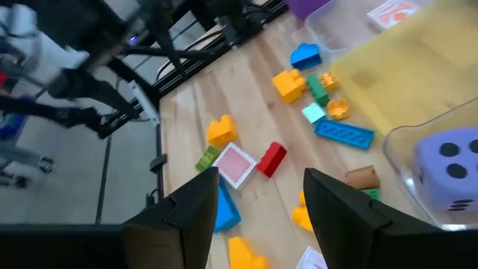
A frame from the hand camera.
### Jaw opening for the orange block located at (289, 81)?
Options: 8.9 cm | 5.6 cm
5.6 cm

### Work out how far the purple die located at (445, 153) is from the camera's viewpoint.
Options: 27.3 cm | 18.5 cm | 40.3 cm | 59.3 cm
27.3 cm

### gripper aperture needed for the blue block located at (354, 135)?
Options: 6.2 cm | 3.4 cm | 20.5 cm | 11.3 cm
3.4 cm

